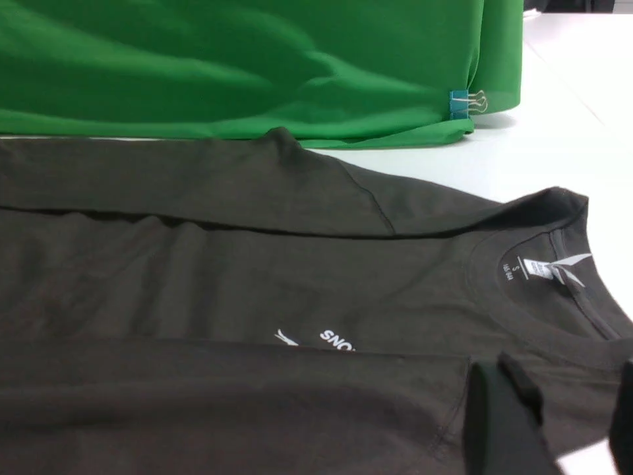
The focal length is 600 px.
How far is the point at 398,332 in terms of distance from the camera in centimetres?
39.5

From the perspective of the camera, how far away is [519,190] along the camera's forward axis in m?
0.55

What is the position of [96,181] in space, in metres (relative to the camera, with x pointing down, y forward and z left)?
(-0.054, 0.598, 0.214)

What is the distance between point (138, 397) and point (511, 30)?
532 mm

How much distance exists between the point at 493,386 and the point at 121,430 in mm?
282

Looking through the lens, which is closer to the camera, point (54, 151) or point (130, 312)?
point (130, 312)

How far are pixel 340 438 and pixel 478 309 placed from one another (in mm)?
150

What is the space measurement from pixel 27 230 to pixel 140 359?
0.21 m

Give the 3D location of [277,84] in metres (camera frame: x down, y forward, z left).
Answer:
(-0.169, 0.667, 0.043)

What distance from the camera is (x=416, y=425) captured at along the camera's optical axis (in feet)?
1.10

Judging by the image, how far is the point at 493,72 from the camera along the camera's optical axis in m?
0.65

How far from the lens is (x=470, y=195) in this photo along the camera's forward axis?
21.33 inches

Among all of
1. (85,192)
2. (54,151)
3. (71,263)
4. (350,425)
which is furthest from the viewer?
(54,151)

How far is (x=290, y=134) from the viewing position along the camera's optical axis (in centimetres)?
65.3

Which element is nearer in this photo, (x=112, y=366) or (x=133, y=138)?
(x=112, y=366)

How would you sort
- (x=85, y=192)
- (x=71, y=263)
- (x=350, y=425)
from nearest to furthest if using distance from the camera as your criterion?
(x=350, y=425)
(x=71, y=263)
(x=85, y=192)

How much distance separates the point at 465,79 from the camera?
0.65 meters

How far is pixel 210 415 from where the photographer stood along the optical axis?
0.34m

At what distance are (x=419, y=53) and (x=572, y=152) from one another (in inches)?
7.60

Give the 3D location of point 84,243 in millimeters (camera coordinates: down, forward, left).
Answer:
(5, 498, 188)

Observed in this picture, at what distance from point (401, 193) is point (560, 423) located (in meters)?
0.27

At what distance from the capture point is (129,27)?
0.66 m

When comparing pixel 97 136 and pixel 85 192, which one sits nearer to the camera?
pixel 85 192
